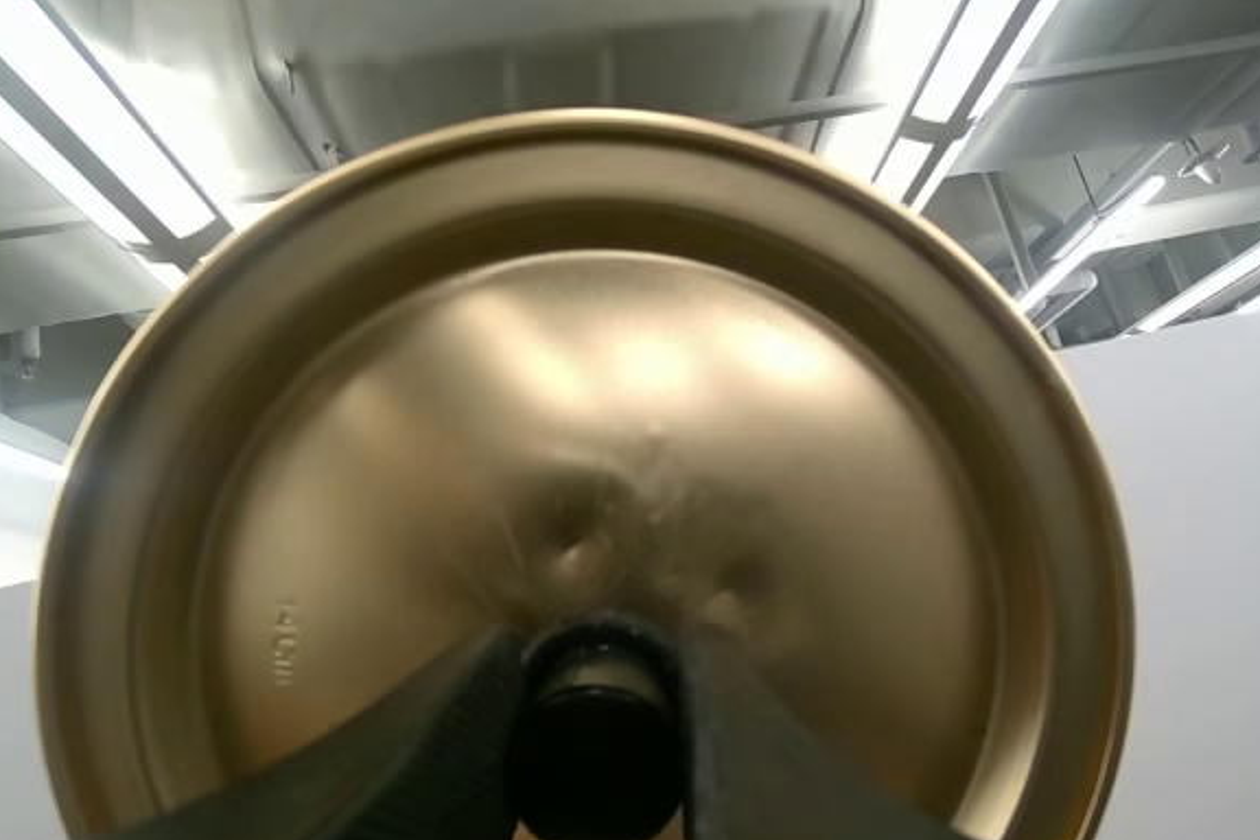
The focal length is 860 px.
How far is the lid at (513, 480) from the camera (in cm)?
14.5
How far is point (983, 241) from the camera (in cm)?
419.4
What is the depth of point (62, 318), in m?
2.456
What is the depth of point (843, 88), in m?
2.351
